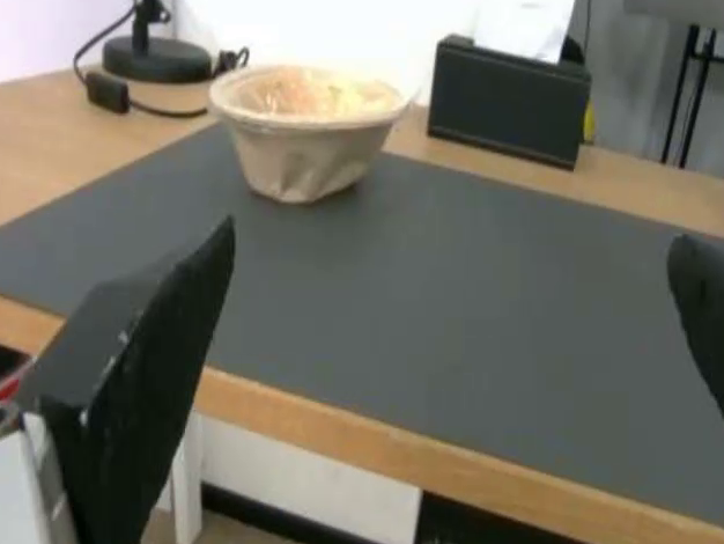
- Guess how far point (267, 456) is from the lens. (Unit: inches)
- Estimated at 49.8 inches.
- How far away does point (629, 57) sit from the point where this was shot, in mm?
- The depth is 2769 millimeters.
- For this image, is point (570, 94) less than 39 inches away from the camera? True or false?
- True
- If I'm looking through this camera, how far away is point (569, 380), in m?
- Close to 0.347 meters.
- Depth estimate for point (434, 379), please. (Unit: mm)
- Maybe 334 millimeters.
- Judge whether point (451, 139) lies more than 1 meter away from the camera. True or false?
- False
